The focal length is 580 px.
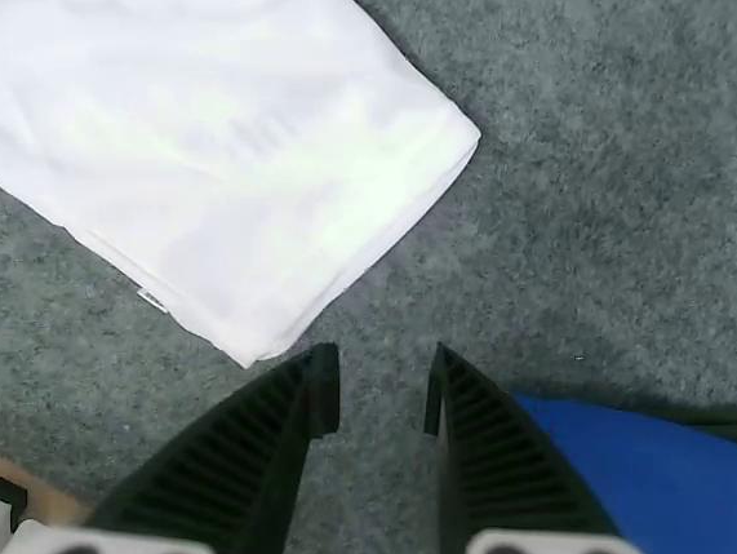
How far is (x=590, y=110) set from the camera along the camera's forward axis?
10.06 inches

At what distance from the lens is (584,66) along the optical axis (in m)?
0.250

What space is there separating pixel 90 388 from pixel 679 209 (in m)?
0.281

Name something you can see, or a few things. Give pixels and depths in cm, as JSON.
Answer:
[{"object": "white shirt", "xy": [209, 124], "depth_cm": 23.6}]

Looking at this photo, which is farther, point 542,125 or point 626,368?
point 626,368

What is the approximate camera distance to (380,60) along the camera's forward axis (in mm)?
238

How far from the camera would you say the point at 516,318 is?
0.911 feet

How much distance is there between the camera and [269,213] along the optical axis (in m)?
0.246

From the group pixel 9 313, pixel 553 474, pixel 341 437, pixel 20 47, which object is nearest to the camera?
pixel 553 474

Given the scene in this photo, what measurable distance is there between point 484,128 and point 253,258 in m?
0.115

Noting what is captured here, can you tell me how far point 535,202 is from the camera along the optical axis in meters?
0.263

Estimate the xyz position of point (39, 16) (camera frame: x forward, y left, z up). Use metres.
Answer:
(0.217, 0.123, 0.097)

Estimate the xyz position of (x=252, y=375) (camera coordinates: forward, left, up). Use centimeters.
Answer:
(26.5, 5.3, -4.4)

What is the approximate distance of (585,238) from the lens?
0.273 m

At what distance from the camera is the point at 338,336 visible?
26.7cm

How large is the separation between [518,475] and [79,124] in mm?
214

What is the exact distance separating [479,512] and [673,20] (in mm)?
251

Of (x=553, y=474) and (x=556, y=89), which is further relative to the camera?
(x=556, y=89)
